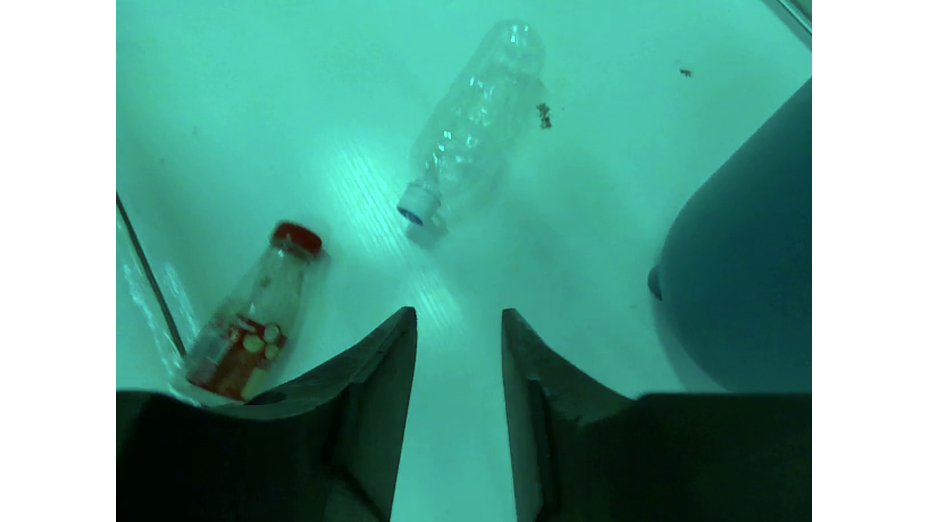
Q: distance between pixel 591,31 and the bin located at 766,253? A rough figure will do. The distance of pixel 591,31 from the bin located at 766,253 is about 0.36 m.
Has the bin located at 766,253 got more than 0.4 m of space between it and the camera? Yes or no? No.
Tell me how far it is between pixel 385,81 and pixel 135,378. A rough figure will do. The estimated distance from pixel 135,378 to pixel 385,81 is 0.34 m.
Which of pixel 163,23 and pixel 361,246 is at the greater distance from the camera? In this photo, of pixel 163,23 and pixel 361,246, the more distant one is pixel 163,23.
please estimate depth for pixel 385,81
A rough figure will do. Seen from the camera, pixel 385,81 lies at a depth of 0.45 m.
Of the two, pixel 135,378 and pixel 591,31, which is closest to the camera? Of pixel 135,378 and pixel 591,31, the camera is closer to pixel 135,378.
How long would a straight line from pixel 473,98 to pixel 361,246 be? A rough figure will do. The estimated distance from pixel 361,246 to pixel 473,98 is 0.19 m.
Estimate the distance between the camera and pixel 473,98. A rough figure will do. In camera coordinates, pixel 473,98 has a depth of 0.45 m.
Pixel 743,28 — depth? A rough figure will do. The scene depth at pixel 743,28 is 0.49 m.
